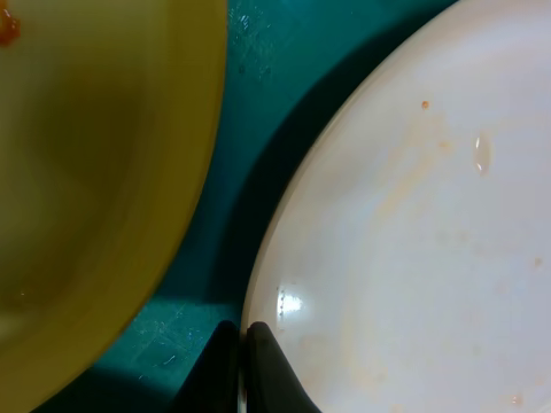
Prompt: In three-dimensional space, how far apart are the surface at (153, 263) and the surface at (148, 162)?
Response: around 2.2 centimetres

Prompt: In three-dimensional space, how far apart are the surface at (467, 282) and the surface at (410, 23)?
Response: around 7.8 centimetres

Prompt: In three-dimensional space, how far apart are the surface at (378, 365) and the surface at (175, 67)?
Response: around 10.5 centimetres

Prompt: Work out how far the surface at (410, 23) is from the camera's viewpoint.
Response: around 9.5 centimetres

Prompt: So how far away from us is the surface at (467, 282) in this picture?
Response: around 12.1 centimetres

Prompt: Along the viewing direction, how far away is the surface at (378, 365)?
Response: around 12.0 centimetres

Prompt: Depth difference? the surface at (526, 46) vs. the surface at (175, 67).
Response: around 2.0 centimetres

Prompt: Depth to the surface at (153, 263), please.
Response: around 7.6 centimetres

